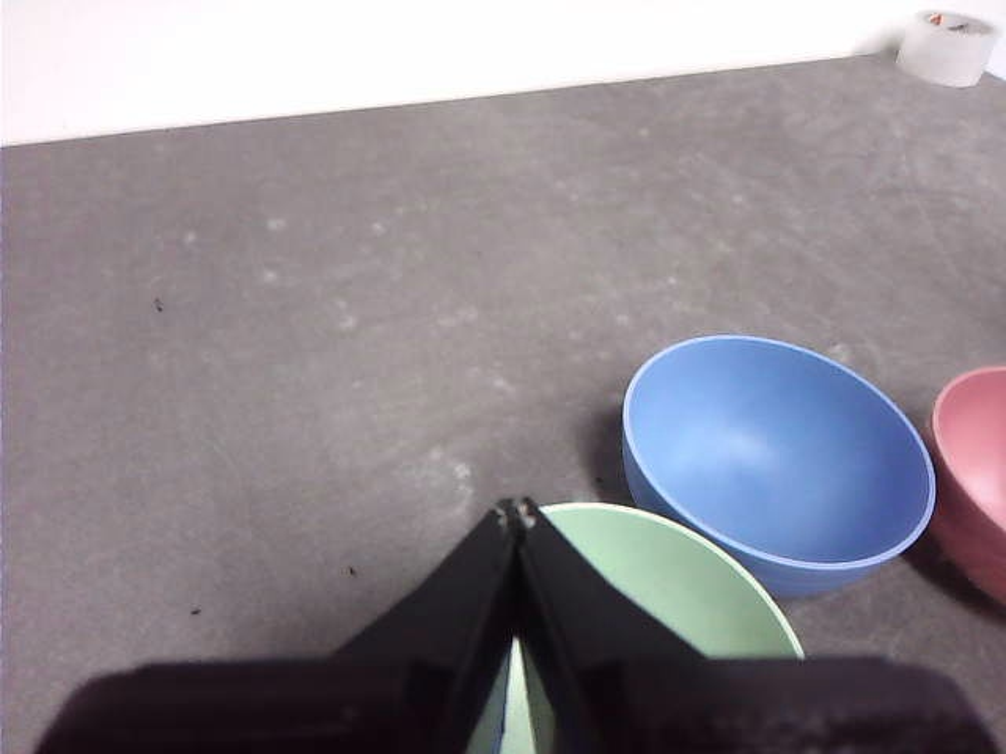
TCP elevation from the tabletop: 22.4 cm
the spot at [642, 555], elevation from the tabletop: 5.8 cm
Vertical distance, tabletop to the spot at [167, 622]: 0.0 cm
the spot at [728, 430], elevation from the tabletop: 1.9 cm
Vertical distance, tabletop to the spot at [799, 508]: 1.5 cm
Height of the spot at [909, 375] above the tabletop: 0.0 cm
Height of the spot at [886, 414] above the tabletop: 7.1 cm
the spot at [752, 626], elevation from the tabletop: 6.6 cm
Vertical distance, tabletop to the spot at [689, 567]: 6.5 cm
